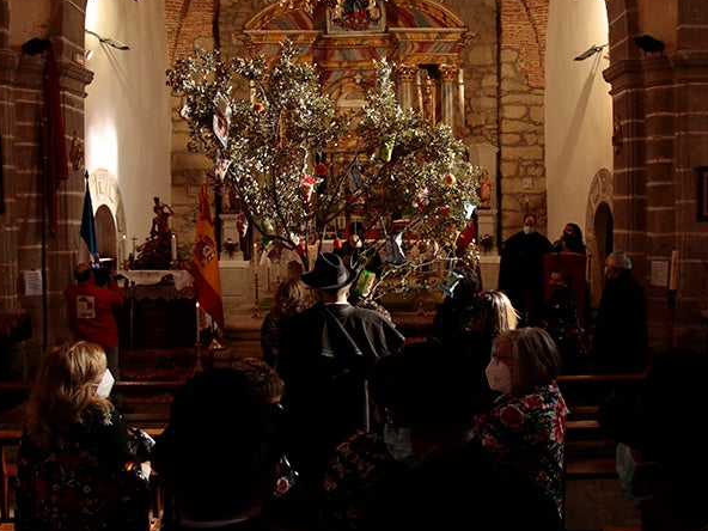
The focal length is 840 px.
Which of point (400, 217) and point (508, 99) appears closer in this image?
point (400, 217)

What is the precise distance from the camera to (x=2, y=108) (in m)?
8.76

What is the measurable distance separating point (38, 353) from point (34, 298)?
585 mm

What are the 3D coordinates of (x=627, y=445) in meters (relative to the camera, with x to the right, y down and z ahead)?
(0.57, 0.37, 1.73)

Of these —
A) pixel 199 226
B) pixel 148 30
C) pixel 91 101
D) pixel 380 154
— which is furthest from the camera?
pixel 148 30

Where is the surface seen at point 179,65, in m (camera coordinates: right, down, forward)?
(-1.68, -1.94, 8.20)

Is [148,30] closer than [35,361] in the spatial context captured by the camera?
No

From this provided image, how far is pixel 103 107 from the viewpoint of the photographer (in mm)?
12673

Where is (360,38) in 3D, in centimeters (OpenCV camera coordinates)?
(15, -483, 1784)

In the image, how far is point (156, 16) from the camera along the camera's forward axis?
1602 centimetres

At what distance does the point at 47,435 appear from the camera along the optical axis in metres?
2.88

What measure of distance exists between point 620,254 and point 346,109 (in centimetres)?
1175

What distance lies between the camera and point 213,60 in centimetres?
818

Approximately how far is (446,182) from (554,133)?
851cm

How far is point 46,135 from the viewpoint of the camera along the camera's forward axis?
9028mm

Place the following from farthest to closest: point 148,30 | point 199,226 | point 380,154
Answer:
1. point 148,30
2. point 199,226
3. point 380,154

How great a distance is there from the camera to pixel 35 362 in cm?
908

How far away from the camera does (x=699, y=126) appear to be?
8.69 m

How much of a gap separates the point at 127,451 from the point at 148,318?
778cm

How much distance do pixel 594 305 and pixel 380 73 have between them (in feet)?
19.9

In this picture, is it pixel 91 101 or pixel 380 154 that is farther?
pixel 91 101

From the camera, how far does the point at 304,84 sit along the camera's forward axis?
8.66 m

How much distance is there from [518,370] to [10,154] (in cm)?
739
